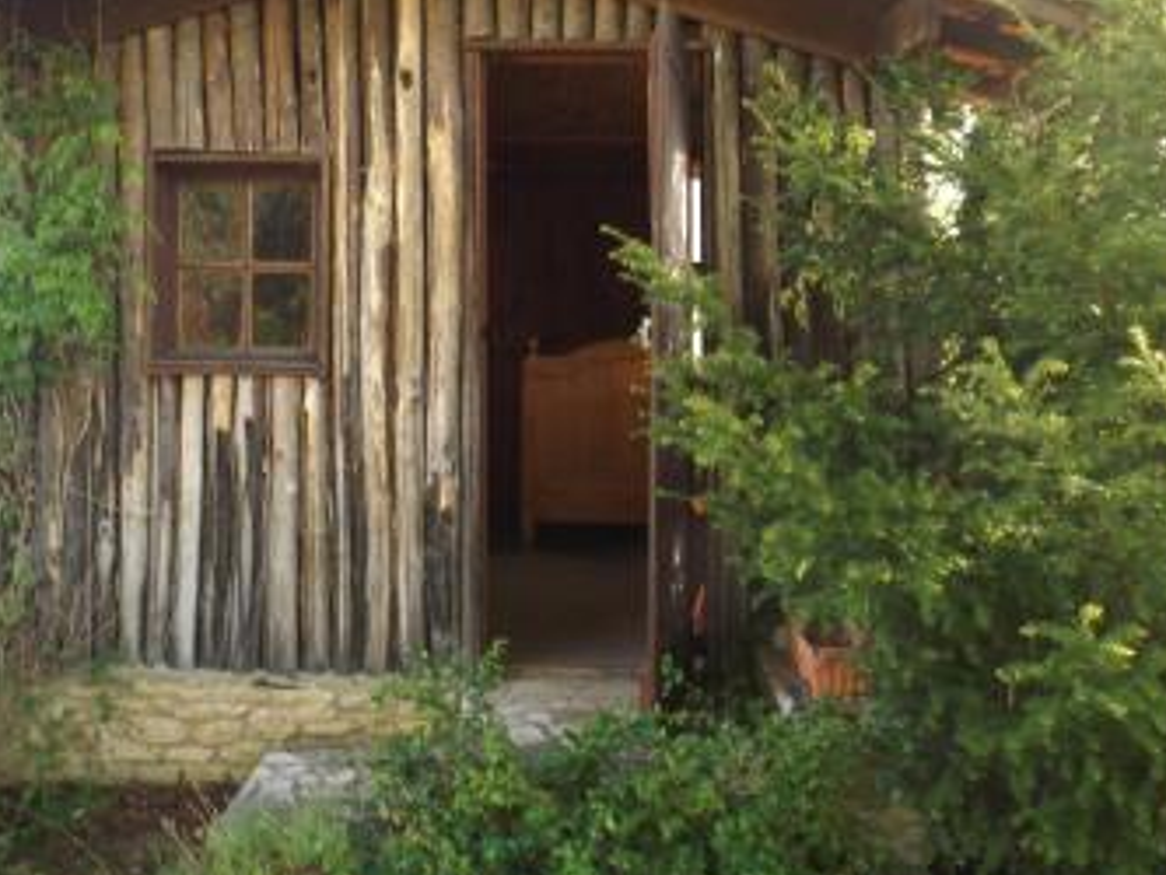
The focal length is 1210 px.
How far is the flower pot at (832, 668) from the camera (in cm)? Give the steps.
Endpoints: (795, 674), (864, 675)
Real size ≈ 23.8 cm
Size in pixels = √((864 − 795)² + (675 − 674)²) = 69 px
Depth = focal length × real size ÷ size in pixels = 1210 × 23.8 ÷ 69 = 417.4 cm
